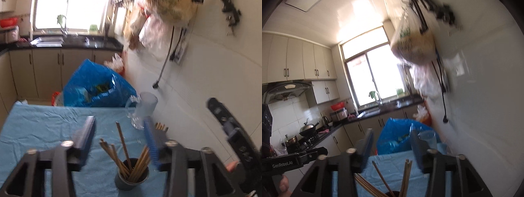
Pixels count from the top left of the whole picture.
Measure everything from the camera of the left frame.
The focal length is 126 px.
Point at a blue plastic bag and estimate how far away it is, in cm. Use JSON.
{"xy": [96, 89], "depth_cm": 87.8}
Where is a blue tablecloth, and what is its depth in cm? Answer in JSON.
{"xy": [43, 134], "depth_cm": 40.3}
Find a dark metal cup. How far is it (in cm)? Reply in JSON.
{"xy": [123, 184], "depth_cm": 26.2}
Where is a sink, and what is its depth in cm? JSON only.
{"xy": [49, 42], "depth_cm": 132.8}
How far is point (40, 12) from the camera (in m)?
1.437
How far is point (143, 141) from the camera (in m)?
0.486
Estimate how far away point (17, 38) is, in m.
1.109
